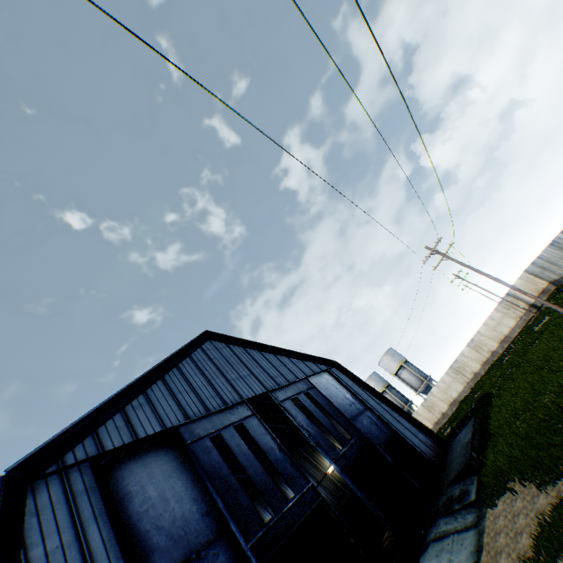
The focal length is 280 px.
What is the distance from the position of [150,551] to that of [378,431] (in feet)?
53.3

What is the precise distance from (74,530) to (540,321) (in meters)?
38.1

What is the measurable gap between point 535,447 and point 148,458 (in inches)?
611

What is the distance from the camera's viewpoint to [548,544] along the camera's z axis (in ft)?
23.4

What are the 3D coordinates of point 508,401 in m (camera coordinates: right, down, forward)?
(15.27, 8.06, 18.91)

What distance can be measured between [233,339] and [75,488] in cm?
1343

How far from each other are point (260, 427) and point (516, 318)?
124ft

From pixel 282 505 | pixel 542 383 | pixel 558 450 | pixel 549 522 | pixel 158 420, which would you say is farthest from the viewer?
pixel 542 383

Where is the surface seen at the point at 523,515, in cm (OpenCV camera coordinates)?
(813, 784, 945)

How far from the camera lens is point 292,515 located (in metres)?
11.8

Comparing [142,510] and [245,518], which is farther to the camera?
[245,518]

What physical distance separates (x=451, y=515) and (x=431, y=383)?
38737mm

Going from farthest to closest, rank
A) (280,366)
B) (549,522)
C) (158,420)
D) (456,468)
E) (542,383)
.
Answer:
(280,366) → (456,468) → (542,383) → (158,420) → (549,522)

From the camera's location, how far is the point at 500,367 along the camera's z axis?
29.9 m

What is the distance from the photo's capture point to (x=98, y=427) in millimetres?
11359

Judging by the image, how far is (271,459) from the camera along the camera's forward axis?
13789 mm

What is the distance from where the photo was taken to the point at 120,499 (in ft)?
32.9

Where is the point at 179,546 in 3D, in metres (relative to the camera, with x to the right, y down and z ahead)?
(-3.51, 9.08, 9.63)

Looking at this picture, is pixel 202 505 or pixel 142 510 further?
pixel 202 505

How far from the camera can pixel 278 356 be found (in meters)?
23.4

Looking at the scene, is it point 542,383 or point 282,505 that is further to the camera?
point 542,383

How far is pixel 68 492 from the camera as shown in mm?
9133

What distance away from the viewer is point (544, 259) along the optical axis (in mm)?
25359
